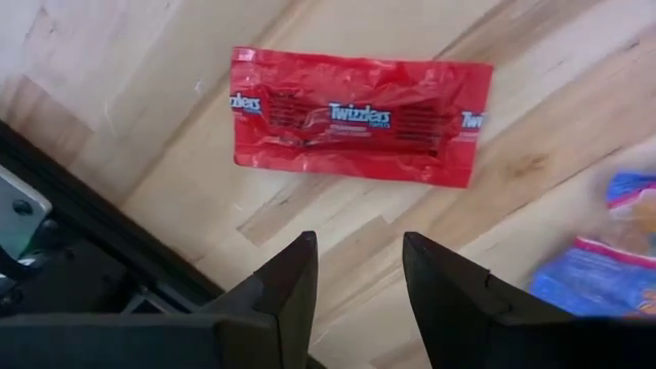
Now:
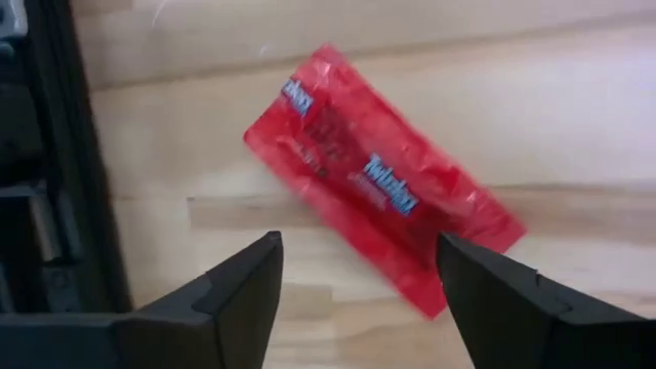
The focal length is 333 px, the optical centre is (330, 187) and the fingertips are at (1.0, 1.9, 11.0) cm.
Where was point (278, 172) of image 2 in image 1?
[277, 168]
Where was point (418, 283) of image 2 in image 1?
[437, 168]
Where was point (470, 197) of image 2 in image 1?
[428, 76]
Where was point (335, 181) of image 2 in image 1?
[320, 143]
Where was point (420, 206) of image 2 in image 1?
[394, 113]
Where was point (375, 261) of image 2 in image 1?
[395, 177]
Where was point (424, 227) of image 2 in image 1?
[408, 125]
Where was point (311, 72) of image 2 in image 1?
[241, 79]
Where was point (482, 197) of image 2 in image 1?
[437, 68]
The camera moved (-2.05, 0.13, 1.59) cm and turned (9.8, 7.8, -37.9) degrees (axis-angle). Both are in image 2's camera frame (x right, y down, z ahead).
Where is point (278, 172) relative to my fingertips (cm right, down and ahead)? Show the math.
Same point in image 1: (277, 168)
Lens distortion: small
With the camera's turn undone = (277, 168) rotated by (-9.8, -7.8, 37.9) degrees = (238, 177)
Parallax in x = 238 - 278 = -40 px
Pixels from centre = 238 - 330 = -92 px
Depth = (focal length × move right - pixels from centre × move ahead) / parallax = (333 × (-2.05) - (-92) × 1.59) / (-40) = (-682.65 - (-146.28)) / (-40) = -536.37 / (-40) = 13.4 cm
Right of the camera = (x - centre x) × depth / focal length = (278 - 330) × 13.4 / 333 = -2.1 cm
Down from the camera = (y - centre y) × depth / focal length = (172 - 187) × 13.4 / 333 = -0.6 cm
From the fingertips = (right, down, depth) - fingertips = (-2.1, -0.6, 13.4) - (1.0, 1.9, 11.0) = (-3.1, -2.5, 2.4) cm
Would closing now pinch that exact spot? no
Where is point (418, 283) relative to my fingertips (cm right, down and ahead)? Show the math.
Same point in image 1: (437, 168)
Lens distortion: small
With the camera's turn undone = (437, 168) rotated by (-9.8, -7.8, 37.9) degrees = (365, 276)
Parallax in x = 365 - 418 = -53 px
Pixels from centre = 365 - 330 = 35 px
Depth = (focal length × move right - pixels from centre × move ahead) / parallax = (333 × (-2.05) - 35 × 1.59) / (-53) = (-682.65 - 55.65) / (-53) = -738.3 / (-53) = 13.9 cm
Right of the camera = (x - centre x) × depth / focal length = (418 - 330) × 13.9 / 333 = 3.7 cm
Down from the camera = (y - centre y) × depth / focal length = (283 - 187) × 13.9 / 333 = 4.0 cm
From the fingertips = (right, down, depth) - fingertips = (3.7, 4.0, 13.9) - (1.0, 1.9, 11.0) = (2.7, 2.1, 2.9) cm
Would closing now pinch that exact spot? no
